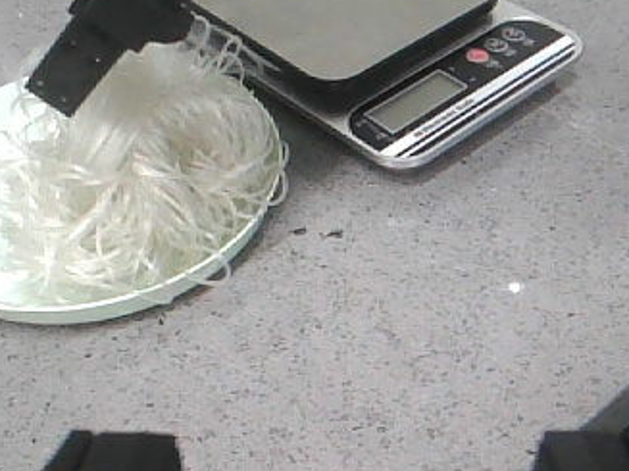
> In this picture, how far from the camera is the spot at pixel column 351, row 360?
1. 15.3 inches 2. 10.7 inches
1.
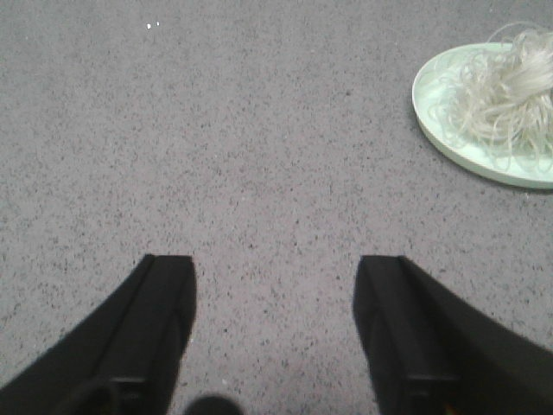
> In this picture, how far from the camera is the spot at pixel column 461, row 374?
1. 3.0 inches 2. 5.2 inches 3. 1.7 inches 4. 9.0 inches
1.
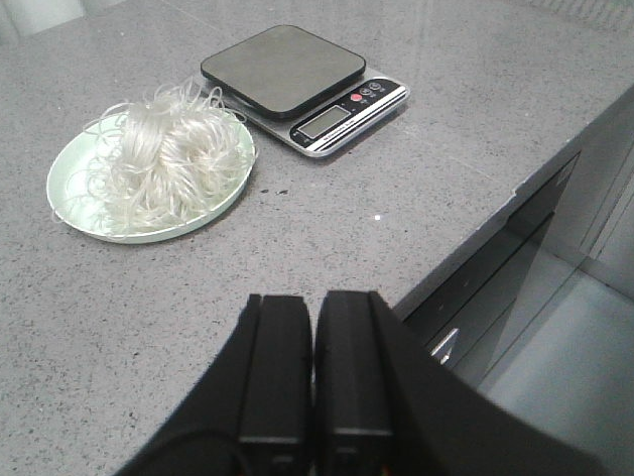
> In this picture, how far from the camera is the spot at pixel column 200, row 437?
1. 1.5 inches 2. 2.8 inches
2.
